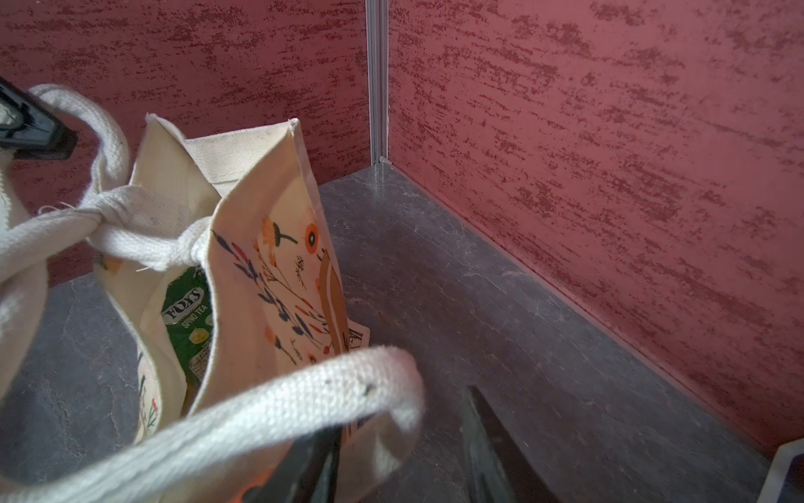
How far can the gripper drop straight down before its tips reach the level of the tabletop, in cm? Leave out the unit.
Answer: 27.9
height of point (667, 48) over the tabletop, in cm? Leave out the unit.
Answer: 32.1
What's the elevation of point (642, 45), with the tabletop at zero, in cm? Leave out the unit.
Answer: 31.9
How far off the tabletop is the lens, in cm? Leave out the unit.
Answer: 38.1
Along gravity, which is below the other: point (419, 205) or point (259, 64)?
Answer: point (419, 205)
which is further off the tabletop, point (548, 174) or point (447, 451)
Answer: point (548, 174)
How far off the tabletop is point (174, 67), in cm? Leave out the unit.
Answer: 24.5
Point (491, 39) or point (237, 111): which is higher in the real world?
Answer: point (491, 39)
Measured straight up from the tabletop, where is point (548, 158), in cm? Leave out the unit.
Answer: 17.6
